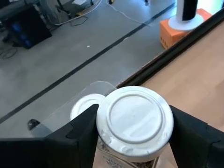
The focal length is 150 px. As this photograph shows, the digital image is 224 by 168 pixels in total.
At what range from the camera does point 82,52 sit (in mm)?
1989

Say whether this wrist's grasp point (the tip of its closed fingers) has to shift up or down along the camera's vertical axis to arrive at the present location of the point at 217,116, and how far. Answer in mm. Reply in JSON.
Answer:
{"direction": "down", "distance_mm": 31}

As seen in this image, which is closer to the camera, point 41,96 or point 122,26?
point 41,96

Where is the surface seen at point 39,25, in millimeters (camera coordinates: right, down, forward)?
(-1120, -911, 2339)

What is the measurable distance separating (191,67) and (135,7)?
8.169ft

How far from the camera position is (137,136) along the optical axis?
0.079 meters

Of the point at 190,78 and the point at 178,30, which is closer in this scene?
the point at 190,78

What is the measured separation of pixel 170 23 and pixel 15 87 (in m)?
1.899

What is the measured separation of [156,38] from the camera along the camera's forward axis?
1813mm

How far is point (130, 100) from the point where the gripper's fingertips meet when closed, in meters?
0.019

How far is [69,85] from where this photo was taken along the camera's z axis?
1628mm

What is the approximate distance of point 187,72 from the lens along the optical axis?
0.296 m

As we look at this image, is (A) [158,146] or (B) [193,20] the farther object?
(B) [193,20]

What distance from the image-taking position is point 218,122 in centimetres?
22.4

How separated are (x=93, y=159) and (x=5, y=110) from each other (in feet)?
6.385

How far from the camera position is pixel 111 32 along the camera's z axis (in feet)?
7.026

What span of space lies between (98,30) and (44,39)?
0.951 m

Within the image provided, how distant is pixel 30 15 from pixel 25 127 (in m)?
1.653

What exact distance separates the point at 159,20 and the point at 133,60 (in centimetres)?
84.0

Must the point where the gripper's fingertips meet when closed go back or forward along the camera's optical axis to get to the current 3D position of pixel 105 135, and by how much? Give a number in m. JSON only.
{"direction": "back", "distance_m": 0.027}

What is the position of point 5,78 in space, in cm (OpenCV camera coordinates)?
(-144.3, -6.6, 204.5)

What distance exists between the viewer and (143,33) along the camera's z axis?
1.932m

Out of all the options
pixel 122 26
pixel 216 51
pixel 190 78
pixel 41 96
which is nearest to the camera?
pixel 190 78

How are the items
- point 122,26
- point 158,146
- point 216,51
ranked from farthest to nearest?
1. point 122,26
2. point 216,51
3. point 158,146

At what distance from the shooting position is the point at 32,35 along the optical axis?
7.748 ft

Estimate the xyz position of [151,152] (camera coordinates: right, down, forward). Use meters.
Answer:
(0.020, 0.035, 0.075)

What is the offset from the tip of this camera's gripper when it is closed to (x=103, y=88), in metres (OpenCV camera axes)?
(-0.024, -0.014, 0.113)
